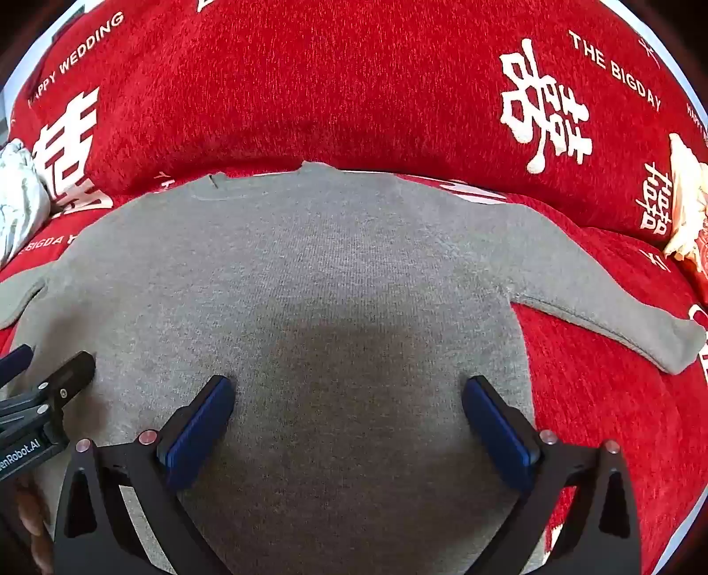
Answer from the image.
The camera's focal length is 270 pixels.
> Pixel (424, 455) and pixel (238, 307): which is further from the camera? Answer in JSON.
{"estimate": "pixel (238, 307)"}
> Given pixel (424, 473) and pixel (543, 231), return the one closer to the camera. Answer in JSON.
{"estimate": "pixel (424, 473)"}
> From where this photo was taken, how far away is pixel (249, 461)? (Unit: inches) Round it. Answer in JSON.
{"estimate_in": 3}
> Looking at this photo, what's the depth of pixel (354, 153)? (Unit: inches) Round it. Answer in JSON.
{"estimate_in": 12}
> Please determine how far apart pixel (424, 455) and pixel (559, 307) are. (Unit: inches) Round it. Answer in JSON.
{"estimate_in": 5}
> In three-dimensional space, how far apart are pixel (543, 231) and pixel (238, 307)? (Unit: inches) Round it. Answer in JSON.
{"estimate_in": 10}
